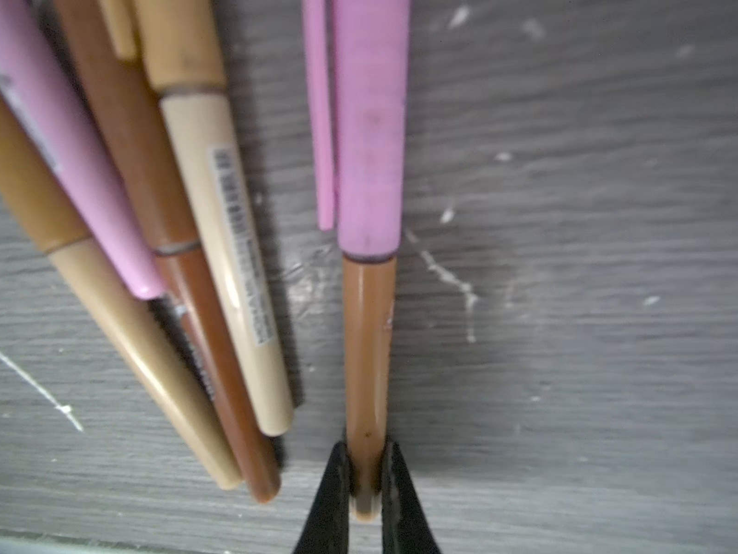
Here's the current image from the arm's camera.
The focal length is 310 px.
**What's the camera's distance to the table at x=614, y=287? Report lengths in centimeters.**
7.0cm

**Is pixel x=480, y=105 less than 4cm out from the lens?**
No

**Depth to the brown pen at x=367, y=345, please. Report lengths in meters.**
0.071m

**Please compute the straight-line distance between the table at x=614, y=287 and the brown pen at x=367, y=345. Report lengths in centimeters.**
5.7cm

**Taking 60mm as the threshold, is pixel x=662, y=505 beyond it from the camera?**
Yes

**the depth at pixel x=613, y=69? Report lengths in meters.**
0.056m

